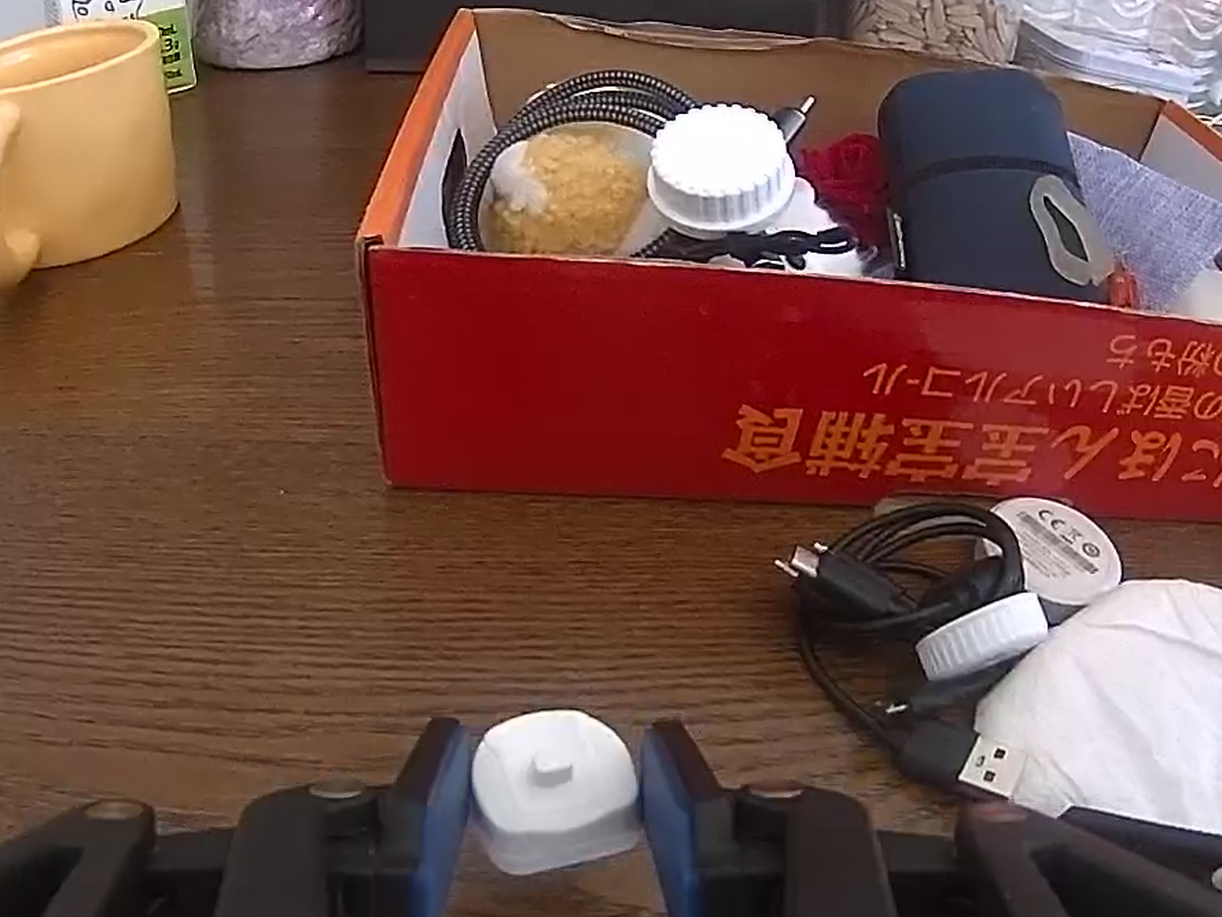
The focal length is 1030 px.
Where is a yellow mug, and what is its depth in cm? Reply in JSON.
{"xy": [58, 154], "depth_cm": 33.0}
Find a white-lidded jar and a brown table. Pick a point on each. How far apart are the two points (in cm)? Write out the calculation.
White-lidded jar: pixel (724, 168), depth ≈ 26.2 cm
Brown table: pixel (17, 538), depth ≈ 24.6 cm
Gap in the image plane ≈ 21.3 cm
Depth gap = 26.2 − 24.6 = 1.6 cm
Distance = √(gap in the image plane² + depth gap²) = √(21.3² + 1.6²) = 21.4 cm
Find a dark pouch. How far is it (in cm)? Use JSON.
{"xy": [978, 181], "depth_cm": 31.7}
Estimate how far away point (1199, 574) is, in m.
0.25
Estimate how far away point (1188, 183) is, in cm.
37.8
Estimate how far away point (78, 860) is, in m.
0.08
